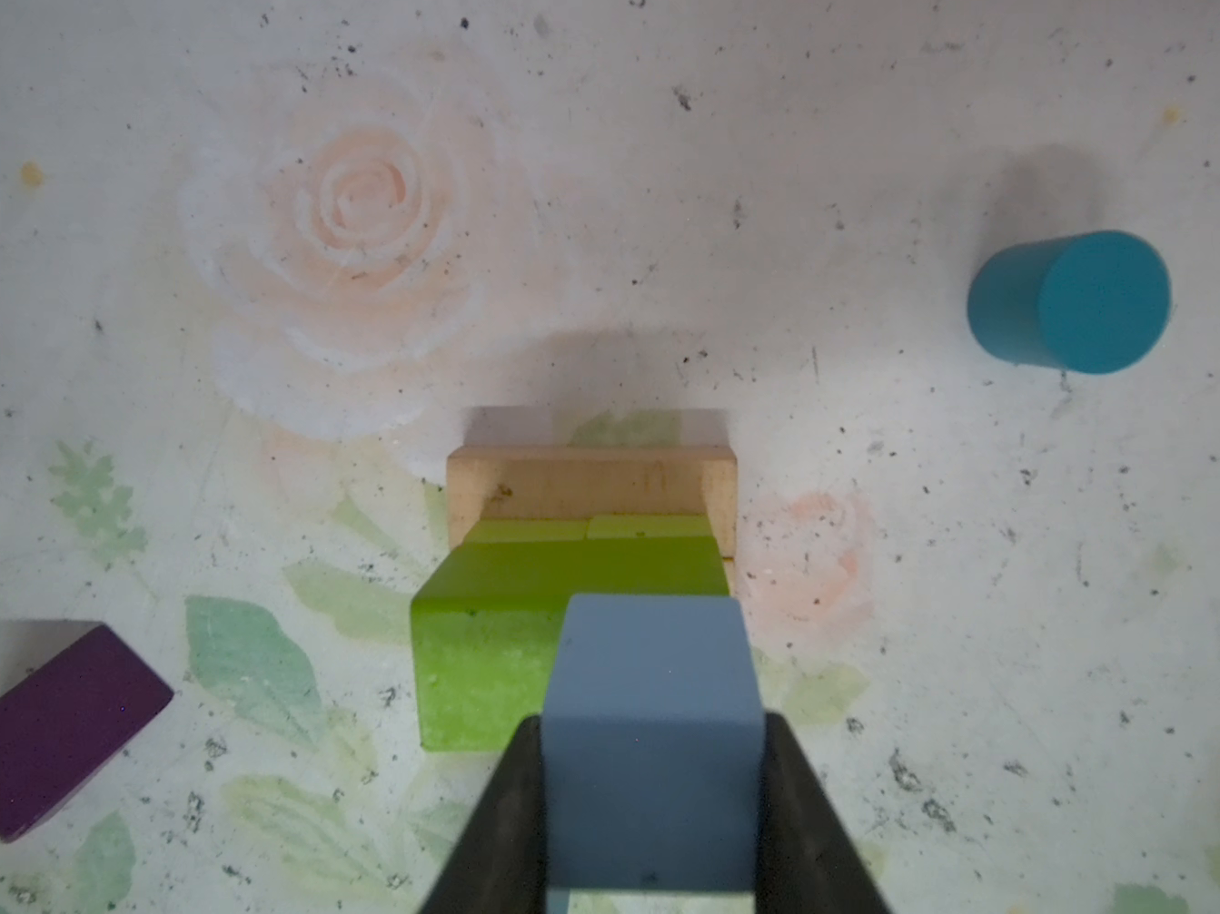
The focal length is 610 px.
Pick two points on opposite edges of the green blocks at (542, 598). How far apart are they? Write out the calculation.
Real span ~ 6.4 cm
Endpoints: (415, 686), (666, 514)
Apparent span = sqrt((666 - 415)**2 + (686 - 514)**2) = 304 px
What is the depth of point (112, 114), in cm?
15.8
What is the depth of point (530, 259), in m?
0.163
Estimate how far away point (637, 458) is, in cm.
15.7
